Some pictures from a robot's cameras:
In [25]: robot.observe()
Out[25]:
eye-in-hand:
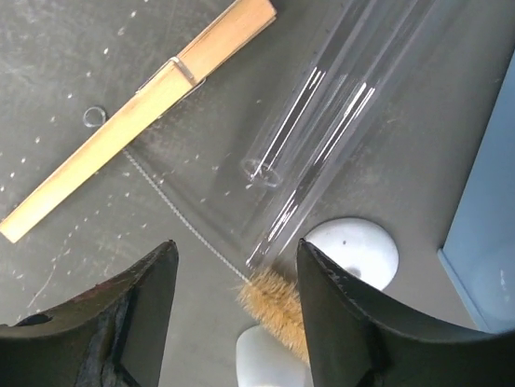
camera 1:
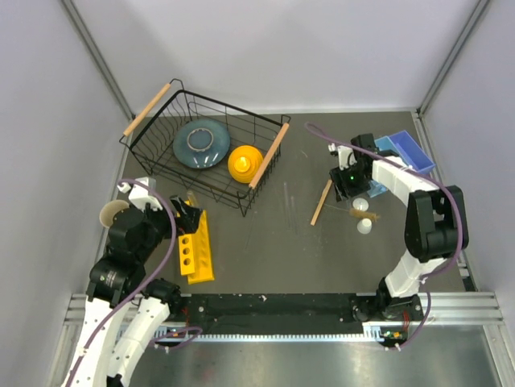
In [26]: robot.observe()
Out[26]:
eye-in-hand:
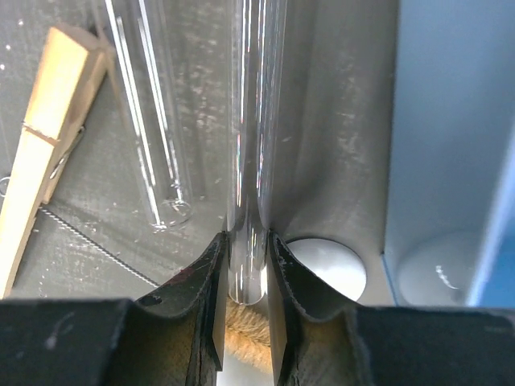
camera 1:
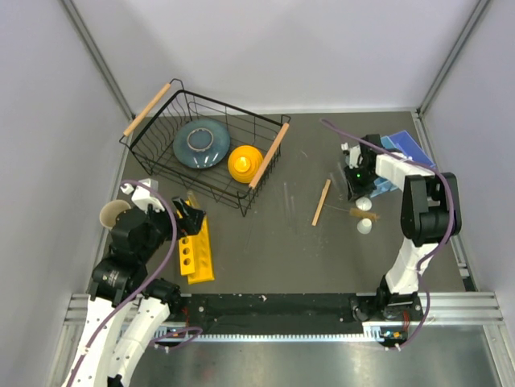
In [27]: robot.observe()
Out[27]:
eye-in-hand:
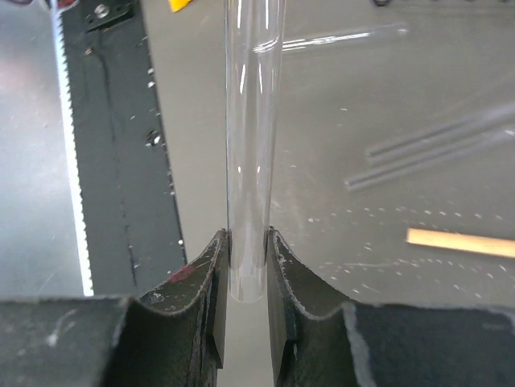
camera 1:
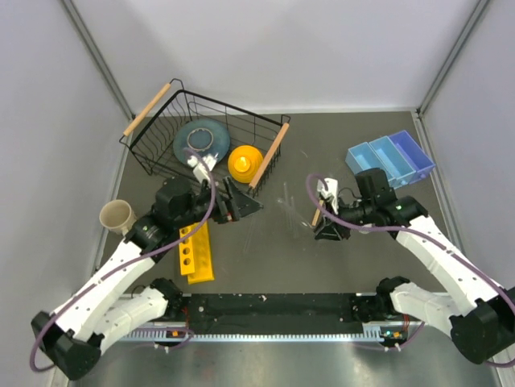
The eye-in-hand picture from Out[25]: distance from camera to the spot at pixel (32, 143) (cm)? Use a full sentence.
The spot at pixel (32, 143) is at a depth of 17.3 cm.

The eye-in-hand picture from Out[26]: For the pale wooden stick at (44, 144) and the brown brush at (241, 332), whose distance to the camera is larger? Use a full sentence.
From the camera's viewpoint, the farther of the pale wooden stick at (44, 144) and the brown brush at (241, 332) is the brown brush.

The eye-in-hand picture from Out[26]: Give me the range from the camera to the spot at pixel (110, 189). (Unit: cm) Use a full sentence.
Relative to the camera, the spot at pixel (110, 189) sits at a depth of 14.5 cm.

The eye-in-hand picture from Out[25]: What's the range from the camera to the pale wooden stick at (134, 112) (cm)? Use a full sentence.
The z-distance from the camera to the pale wooden stick at (134, 112) is 14.6 cm.

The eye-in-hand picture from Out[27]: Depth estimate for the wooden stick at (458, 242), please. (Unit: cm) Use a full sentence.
The wooden stick at (458, 242) has a depth from the camera of 25.4 cm.

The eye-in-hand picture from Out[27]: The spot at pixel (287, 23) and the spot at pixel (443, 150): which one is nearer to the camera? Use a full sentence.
Between the spot at pixel (287, 23) and the spot at pixel (443, 150), the one that comes first in depth is the spot at pixel (443, 150).

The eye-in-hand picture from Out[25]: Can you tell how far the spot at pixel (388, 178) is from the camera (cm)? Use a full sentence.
The camera sees the spot at pixel (388, 178) at a depth of 17.0 cm.

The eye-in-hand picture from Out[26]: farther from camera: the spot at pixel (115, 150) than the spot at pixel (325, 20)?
Yes

